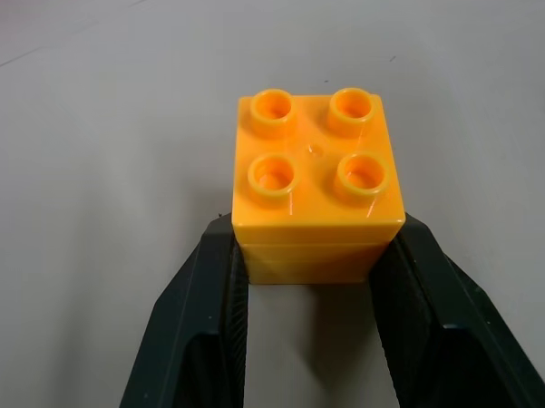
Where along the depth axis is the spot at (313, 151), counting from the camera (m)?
Estimated at 0.077m.
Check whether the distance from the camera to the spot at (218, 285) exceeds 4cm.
Yes
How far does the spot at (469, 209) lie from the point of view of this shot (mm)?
About 105mm.
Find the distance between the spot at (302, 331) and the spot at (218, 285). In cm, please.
roughly 3.0cm
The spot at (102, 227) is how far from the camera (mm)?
It's roughly 104mm from the lens.
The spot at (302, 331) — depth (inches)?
It's about 3.4in away.
